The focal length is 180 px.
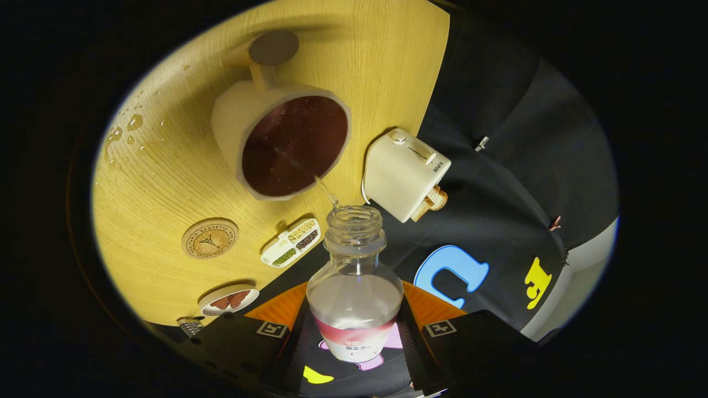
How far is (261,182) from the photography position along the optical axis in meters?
0.104

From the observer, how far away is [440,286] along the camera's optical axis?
1.848 feet

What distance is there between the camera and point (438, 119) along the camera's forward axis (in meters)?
0.804

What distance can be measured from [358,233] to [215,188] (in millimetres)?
176

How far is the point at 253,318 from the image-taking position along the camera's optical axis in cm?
6.5

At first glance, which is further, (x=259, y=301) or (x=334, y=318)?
(x=259, y=301)

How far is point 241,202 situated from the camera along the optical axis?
0.208 meters

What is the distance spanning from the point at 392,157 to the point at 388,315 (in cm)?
29.7

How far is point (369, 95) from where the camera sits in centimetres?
21.6

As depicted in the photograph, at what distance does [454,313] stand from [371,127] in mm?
328

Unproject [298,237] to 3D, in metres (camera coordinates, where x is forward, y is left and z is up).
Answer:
(0.394, 0.139, -0.083)

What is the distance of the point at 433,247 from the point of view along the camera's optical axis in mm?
619

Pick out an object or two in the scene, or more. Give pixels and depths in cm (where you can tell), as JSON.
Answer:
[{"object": "toaster", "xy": [403, 172], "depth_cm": 31.8}, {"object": "coaster", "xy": [210, 238], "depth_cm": 19.1}, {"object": "bottle", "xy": [354, 288], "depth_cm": 9.0}, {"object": "already wet wooden table", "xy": [166, 183]}, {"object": "cup", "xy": [287, 144]}]

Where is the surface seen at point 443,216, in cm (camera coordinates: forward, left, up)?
(66.6, -33.4, -4.9)

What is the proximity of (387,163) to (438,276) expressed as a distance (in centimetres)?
52.0

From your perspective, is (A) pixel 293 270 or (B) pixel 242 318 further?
(A) pixel 293 270

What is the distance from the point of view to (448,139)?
2.679 ft

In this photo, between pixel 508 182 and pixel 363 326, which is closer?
pixel 363 326
